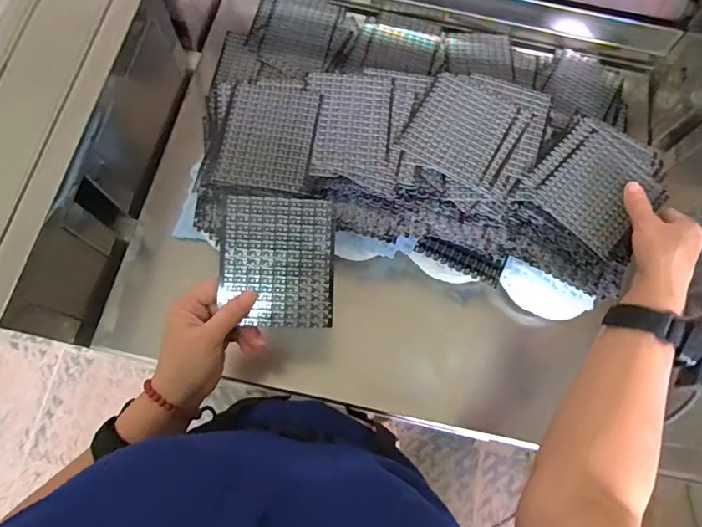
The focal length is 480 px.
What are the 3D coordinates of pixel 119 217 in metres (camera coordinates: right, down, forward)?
(-0.304, -0.061, 0.634)

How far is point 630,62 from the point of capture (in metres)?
0.772

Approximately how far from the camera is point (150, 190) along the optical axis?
66.4 centimetres

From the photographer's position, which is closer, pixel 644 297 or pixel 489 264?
pixel 644 297

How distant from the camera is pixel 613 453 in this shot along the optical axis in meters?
0.393

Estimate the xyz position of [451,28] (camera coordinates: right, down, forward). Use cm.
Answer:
(15.9, -37.1, 76.0)

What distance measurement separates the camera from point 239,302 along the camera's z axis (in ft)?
1.394

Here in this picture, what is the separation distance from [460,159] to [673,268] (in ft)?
0.749

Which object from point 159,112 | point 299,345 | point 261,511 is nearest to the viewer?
point 261,511

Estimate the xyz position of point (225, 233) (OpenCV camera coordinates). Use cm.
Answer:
(-11.5, -2.7, 43.9)

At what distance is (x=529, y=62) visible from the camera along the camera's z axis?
747mm

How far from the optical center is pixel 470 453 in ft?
4.418

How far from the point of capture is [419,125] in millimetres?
542

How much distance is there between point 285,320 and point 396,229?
17.9cm

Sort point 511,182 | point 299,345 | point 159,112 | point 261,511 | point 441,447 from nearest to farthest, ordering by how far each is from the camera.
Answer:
point 261,511 → point 511,182 → point 159,112 → point 299,345 → point 441,447

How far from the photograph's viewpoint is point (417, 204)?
546 mm

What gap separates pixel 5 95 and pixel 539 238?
2.018 ft

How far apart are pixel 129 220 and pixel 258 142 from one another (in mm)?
234

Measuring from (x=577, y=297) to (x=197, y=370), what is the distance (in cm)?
44.8

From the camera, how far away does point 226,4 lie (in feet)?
2.544

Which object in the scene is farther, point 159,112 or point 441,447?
point 441,447

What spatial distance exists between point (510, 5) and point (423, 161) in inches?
16.12

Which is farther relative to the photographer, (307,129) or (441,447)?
(441,447)
